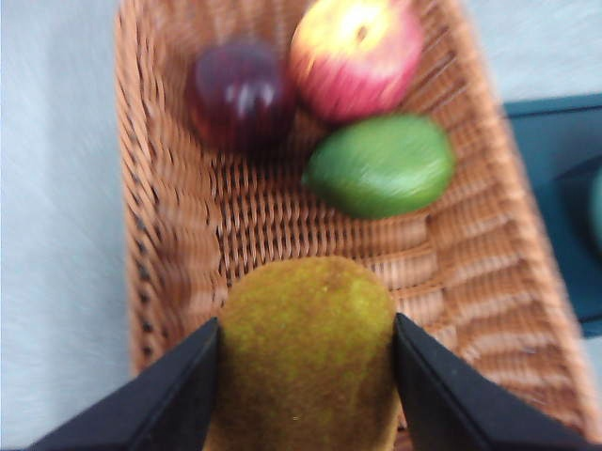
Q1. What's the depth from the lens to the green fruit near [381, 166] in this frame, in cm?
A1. 21.7 cm

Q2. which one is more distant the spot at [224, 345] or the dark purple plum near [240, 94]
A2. the dark purple plum near [240, 94]

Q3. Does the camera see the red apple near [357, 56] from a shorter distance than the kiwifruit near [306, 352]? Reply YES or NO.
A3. NO

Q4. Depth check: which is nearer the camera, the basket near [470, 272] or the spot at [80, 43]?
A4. the basket near [470, 272]

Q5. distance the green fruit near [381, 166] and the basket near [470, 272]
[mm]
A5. 78 mm

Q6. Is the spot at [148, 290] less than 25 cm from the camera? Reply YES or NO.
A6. YES

